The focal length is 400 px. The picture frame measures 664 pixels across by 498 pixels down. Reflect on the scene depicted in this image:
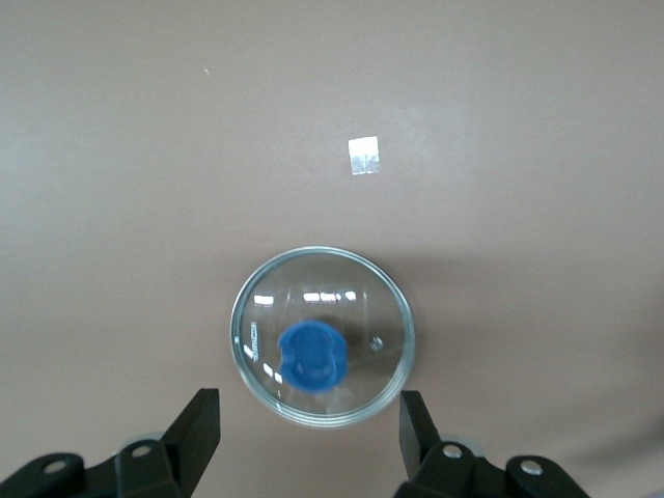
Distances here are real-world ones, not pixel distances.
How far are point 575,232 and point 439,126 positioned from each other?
0.481ft

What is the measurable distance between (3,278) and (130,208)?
6.32 inches

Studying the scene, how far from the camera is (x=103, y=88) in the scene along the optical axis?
368 millimetres

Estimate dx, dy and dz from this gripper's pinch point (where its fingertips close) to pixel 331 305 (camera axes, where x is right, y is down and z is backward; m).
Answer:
(0.007, -0.014, -0.206)

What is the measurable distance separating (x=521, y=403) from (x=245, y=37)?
1.338 ft

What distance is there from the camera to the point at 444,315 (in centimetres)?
36.1

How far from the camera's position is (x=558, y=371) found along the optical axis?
35.6cm

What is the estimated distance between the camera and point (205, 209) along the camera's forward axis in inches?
14.67

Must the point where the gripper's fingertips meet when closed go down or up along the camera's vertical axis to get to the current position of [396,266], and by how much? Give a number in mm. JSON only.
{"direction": "up", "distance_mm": 51}

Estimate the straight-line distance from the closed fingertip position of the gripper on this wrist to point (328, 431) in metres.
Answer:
0.250

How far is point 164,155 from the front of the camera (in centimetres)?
37.0

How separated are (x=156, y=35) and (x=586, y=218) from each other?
40.7cm

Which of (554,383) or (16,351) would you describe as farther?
(16,351)

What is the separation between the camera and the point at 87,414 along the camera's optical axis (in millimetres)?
416

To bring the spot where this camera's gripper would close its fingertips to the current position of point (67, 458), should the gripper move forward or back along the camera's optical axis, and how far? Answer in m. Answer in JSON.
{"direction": "back", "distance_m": 0.057}

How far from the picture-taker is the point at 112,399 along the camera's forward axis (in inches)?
16.17

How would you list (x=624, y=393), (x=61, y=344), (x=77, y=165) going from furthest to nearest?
(x=61, y=344)
(x=77, y=165)
(x=624, y=393)

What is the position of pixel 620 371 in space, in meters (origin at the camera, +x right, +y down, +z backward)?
(0.251, 0.104, -0.349)

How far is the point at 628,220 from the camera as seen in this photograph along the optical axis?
0.333 meters

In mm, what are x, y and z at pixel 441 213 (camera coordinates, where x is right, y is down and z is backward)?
(92, -35, -349)

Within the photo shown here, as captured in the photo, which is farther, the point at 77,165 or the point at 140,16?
the point at 77,165

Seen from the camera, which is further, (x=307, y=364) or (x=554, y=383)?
(x=554, y=383)

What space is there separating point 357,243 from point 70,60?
0.314 m

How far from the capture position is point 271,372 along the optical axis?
1.267 feet

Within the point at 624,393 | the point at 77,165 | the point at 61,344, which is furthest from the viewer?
the point at 61,344

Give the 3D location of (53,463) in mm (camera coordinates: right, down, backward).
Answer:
(-73, 54, -103)

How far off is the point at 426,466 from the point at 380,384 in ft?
0.915
